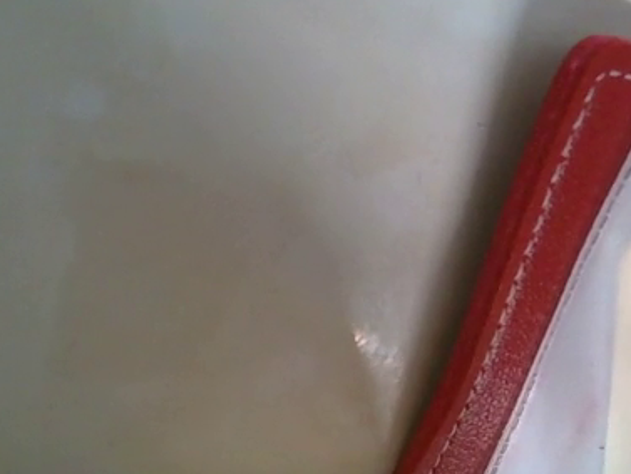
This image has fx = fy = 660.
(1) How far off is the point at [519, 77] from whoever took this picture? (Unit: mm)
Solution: 71 millimeters
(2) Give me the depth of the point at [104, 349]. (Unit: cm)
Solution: 6.4 centimeters
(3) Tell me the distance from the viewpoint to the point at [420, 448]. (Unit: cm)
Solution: 8.4 centimeters
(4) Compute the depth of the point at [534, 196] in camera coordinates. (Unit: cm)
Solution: 7.1 centimeters
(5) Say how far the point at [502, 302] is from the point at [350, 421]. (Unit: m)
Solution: 0.024 meters
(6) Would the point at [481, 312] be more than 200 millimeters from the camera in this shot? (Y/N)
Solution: N
